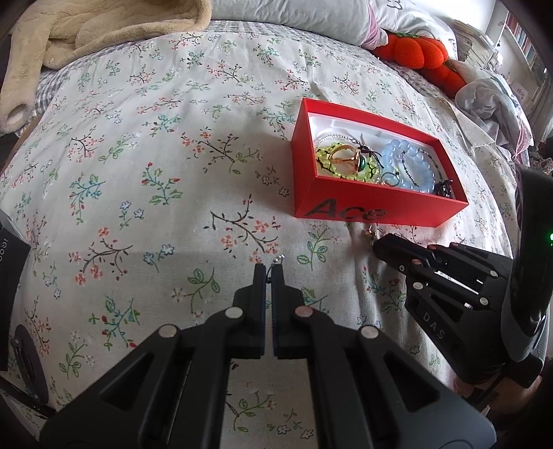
In camera coordinates, the point at (x=208, y=230) has a depth of 15 cm.
The distance separating the point at (x=307, y=124) and the point at (x=221, y=118) is roughly 11 cm.
Looking at the point at (x=307, y=124) and the point at (x=318, y=93), the one further back is the point at (x=318, y=93).
The straight-line distance between the point at (x=298, y=65) and the point at (x=318, y=93) is 8 cm.
The range from the camera to the point at (x=221, y=118) is 21 cm.
Comparing the point at (x=284, y=343) with the point at (x=298, y=65), the nearer to the camera is the point at (x=284, y=343).
The picture puts the point at (x=269, y=38) at a depth of 29 cm.
The vector from the point at (x=208, y=230) to the point at (x=269, y=38) has a length of 38 cm.
